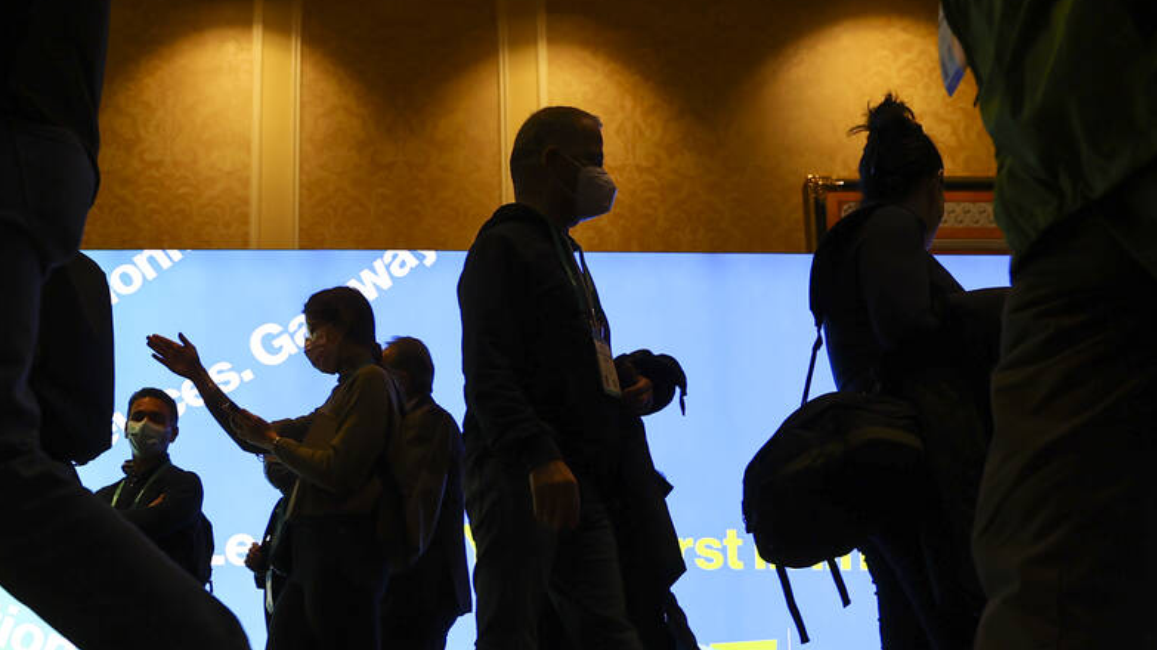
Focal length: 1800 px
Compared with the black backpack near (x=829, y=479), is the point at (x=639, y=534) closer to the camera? No.
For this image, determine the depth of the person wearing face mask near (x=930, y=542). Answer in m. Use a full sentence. Seen from the camera, the person wearing face mask near (x=930, y=542) lies at a depth of 3.10 meters.
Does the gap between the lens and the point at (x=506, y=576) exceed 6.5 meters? No.
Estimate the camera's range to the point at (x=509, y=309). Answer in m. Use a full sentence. The point at (x=509, y=309) has a depth from the camera of 3.49 meters.
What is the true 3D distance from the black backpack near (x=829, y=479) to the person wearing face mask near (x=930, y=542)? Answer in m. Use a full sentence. In the real scene, the black backpack near (x=829, y=479) and the person wearing face mask near (x=930, y=542) are separated by 0.25 meters, point to point.
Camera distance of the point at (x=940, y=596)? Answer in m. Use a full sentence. The camera sees the point at (x=940, y=596) at a depth of 3.12 meters.
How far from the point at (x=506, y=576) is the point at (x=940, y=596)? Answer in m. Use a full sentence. Going straight from the point at (x=940, y=596) to the point at (x=506, y=576) covers 0.79 meters.
